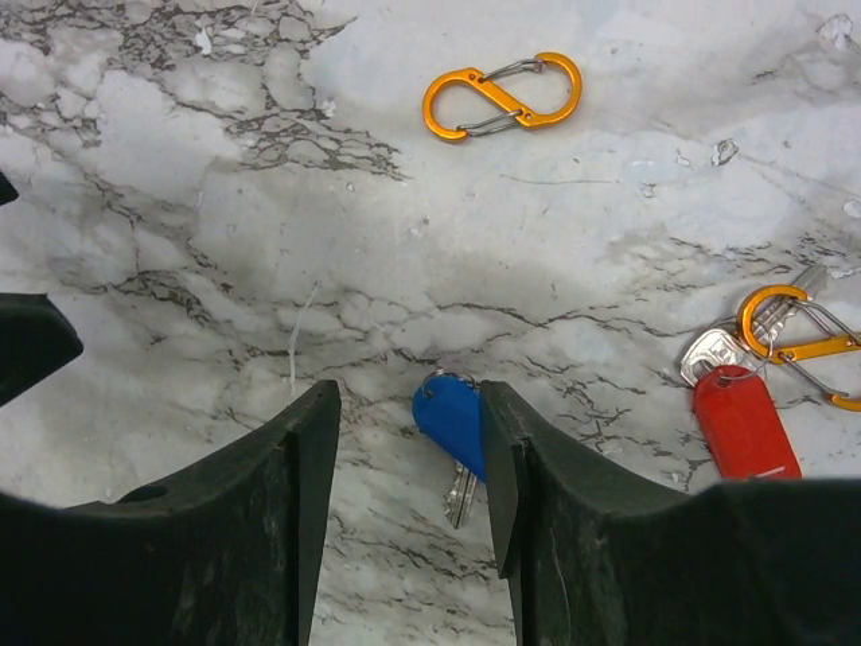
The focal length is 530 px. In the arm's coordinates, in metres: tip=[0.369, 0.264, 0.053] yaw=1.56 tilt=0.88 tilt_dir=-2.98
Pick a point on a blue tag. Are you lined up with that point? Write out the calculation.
Blue tag: at (447, 400)
Where the gripper would land if it went straight down: (430, 377)
Error right in the picture ≈ 0.006 m
Error up in the picture ≈ -0.007 m
Picture right, in the arm's axes = (cos(yaw), sin(yaw)) = (cos(1.56), sin(1.56)) = (0.011, 1.000)
Picture up, in the arm's axes = (-sin(yaw), cos(yaw)) = (-1.000, 0.011)
Move = error right * picture right + error up * picture up = 0.006 * (0.011, 1.000) + (-0.007) * (-1.000, 0.011) = (0.007, 0.006) m
New position = tip + move = (0.369, 0.264) + (0.007, 0.006) = (0.376, 0.270) m
Distance to move = sqrt(0.007^2 + 0.006^2) = 0.009 m
Lined up (within 0.02 m)? 0.009 < 0.02, so yes
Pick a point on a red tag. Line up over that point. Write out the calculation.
Red tag: at (740, 420)
Where the gripper would land if it went straight down: (430, 377)
Error right in the picture ≈ 0.098 m
Error up in the picture ≈ -0.012 m
Picture right, in the arm's axes = (cos(yaw), sin(yaw)) = (cos(1.56), sin(1.56)) = (0.011, 1.000)
Picture up, in the arm's axes = (-sin(yaw), cos(yaw)) = (-1.000, 0.011)
Move = error right * picture right + error up * picture up = 0.098 * (0.011, 1.000) + (-0.012) * (-1.000, 0.011) = (0.013, 0.098) m
New position = tip + move = (0.369, 0.264) + (0.013, 0.098) = (0.382, 0.362) m
Distance to move = sqrt(0.013^2 + 0.098^2) = 0.099 m
Lined up before moving (within 0.02 m)? 0.099 >= 0.02, so no
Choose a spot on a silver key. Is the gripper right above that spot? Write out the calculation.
Silver key: at (459, 498)
Where the gripper would land if it went straight down: (430, 377)
Error right in the picture ≈ 0.009 m
Error up in the picture ≈ -0.043 m
Picture right, in the arm's axes = (cos(yaw), sin(yaw)) = (cos(1.56), sin(1.56)) = (0.011, 1.000)
Picture up, in the arm's axes = (-sin(yaw), cos(yaw)) = (-1.000, 0.011)
Move = error right * picture right + error up * picture up = 0.009 * (0.011, 1.000) + (-0.043) * (-1.000, 0.011) = (0.043, 0.009) m
New position = tip + move = (0.369, 0.264) + (0.043, 0.009) = (0.412, 0.273) m
Distance to move = sqrt(0.043^2 + 0.009^2) = 0.044 m
Lined up (within 0.02 m)? 0.044 >= 0.02, so no
